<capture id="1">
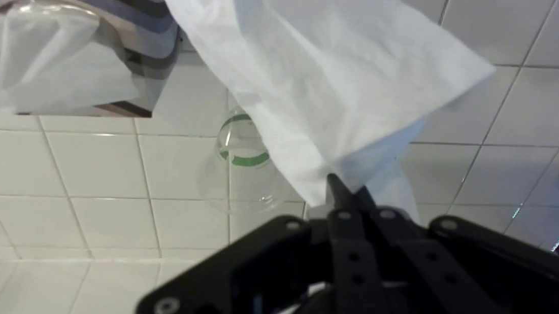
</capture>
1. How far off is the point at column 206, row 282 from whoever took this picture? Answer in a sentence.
I'd estimate 9.4 cm.
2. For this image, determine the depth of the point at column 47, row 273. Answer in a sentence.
The depth is 60.0 cm.
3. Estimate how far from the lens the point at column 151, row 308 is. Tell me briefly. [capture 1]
Estimated at 8.5 cm.
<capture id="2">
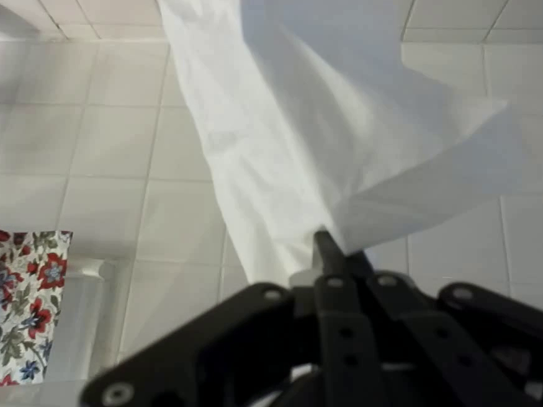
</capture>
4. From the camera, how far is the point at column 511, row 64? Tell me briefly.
64.2 cm from the camera.
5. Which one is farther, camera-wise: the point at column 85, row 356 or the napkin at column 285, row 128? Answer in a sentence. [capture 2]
The more distant is the point at column 85, row 356.
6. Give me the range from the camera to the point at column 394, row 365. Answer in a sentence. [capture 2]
The depth is 9.9 cm.
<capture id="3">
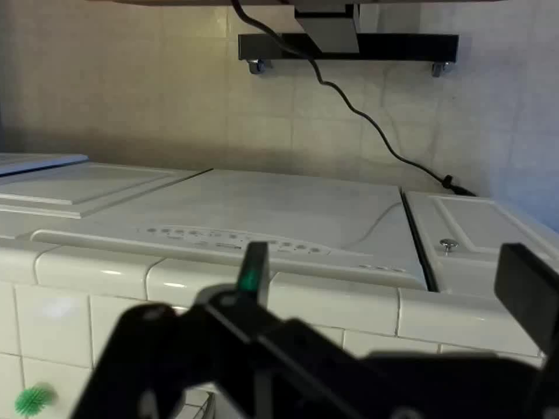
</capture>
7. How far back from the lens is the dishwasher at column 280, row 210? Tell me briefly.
Depth: 90.4 cm.
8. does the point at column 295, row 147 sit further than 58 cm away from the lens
yes
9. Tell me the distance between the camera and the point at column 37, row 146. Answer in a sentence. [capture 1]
It's roughly 46.3 cm from the lens.
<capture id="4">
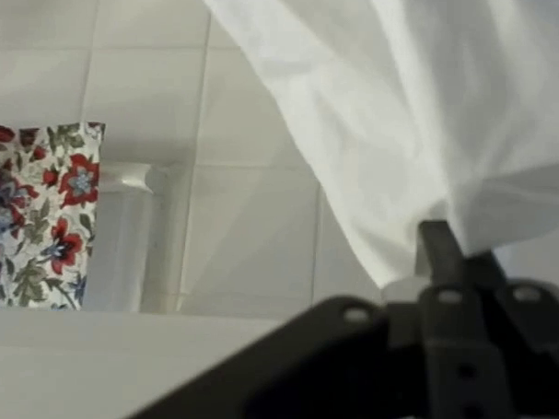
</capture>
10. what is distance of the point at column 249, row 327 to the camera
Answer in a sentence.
I'd estimate 24.1 cm.
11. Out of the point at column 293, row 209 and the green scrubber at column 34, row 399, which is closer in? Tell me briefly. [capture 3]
Going with the green scrubber at column 34, row 399.
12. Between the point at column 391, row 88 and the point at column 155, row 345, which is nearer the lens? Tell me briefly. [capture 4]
Going with the point at column 391, row 88.
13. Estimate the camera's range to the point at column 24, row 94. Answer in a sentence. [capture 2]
The point at column 24, row 94 sits about 67.6 cm away.
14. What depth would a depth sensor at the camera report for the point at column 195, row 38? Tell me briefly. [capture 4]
Maybe 62.7 cm.
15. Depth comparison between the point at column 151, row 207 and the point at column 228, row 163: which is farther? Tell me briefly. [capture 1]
the point at column 151, row 207
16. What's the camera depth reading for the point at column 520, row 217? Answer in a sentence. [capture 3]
It's roughly 102.4 cm from the lens.
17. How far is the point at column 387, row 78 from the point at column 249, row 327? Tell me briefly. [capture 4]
Straight line: 11.2 cm.
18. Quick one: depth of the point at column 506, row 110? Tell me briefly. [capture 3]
Roughly 123.8 cm from the viewpoint.
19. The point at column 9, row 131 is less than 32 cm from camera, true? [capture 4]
no
